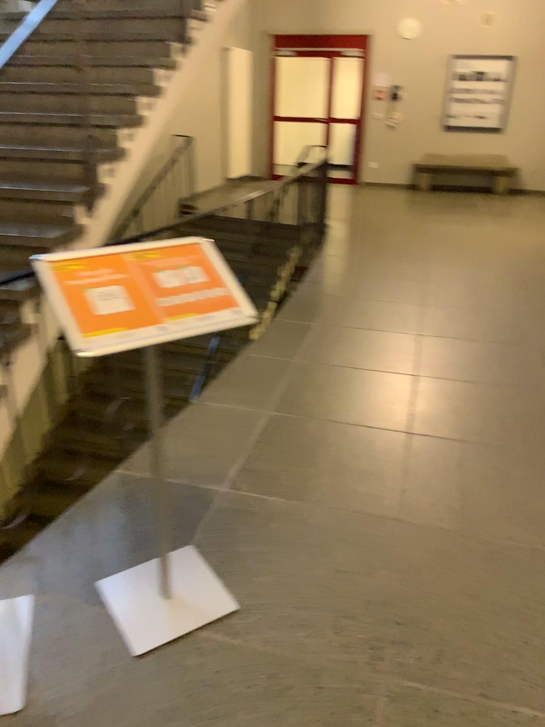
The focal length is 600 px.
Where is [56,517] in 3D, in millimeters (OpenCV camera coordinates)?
(-775, 582, 2172)

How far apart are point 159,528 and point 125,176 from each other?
228 centimetres

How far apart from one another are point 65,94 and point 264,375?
2131mm

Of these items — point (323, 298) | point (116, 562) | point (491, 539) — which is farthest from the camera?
point (323, 298)

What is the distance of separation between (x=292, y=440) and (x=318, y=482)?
338 mm

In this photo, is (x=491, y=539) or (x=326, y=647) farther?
(x=491, y=539)

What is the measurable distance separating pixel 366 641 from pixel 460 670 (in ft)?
0.85

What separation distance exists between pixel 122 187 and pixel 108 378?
1533 millimetres

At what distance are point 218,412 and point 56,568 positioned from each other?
117 centimetres

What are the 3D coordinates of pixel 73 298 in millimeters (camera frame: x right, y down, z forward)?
(-454, -132, 1381)

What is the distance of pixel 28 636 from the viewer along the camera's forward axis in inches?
66.8

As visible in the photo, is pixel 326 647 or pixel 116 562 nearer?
pixel 326 647

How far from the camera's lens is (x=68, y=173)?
3.22 metres

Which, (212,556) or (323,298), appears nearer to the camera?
(212,556)

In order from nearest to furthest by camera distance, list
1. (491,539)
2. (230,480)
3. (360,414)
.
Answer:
(491,539)
(230,480)
(360,414)

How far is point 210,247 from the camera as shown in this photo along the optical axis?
161 centimetres

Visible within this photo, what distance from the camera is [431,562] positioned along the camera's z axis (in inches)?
79.4

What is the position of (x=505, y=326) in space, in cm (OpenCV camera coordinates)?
(163, -20, 420)

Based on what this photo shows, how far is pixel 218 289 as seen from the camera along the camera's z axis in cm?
152

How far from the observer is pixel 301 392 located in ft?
10.4

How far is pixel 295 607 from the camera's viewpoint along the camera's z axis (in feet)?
5.98

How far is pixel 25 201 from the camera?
3006mm

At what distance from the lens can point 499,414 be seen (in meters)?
3.01
